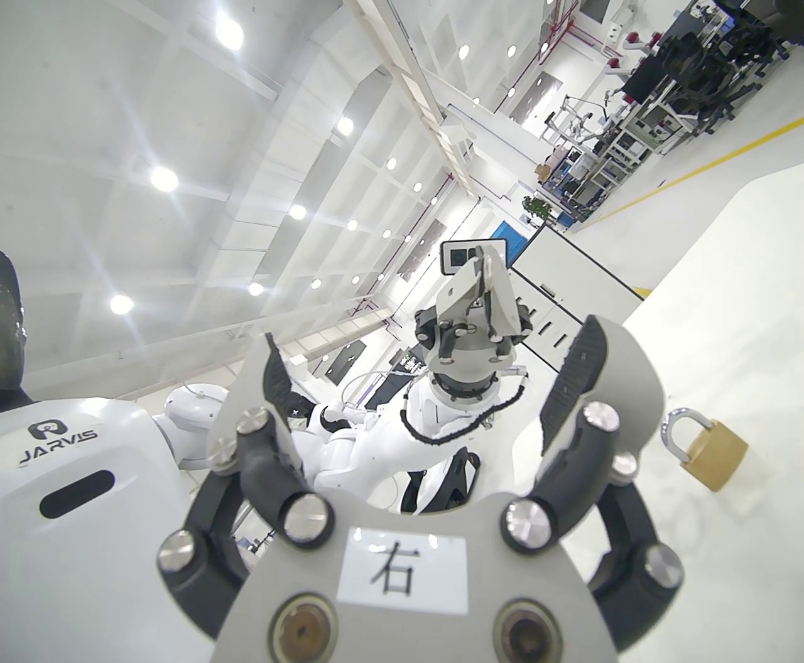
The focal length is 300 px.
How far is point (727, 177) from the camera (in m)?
2.324
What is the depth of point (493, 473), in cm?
223.1
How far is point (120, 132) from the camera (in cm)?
224.6
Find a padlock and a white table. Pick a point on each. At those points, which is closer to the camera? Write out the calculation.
Padlock: at (716, 461), depth ≈ 22.2 cm
White table: at (740, 281), depth ≈ 35.0 cm
Depths: 22.2 < 35.0
Closer to the camera: padlock
